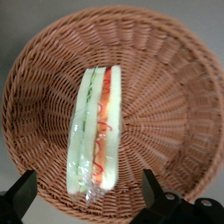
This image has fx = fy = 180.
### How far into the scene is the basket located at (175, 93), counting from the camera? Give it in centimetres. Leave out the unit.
25.1

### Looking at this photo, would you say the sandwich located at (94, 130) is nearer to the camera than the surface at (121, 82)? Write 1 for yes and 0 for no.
1

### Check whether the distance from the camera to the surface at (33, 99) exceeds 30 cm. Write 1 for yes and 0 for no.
0

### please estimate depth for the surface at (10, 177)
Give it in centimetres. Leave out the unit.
32.3

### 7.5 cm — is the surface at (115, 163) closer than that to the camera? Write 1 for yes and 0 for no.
0

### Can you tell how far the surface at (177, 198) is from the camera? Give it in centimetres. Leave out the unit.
10.4

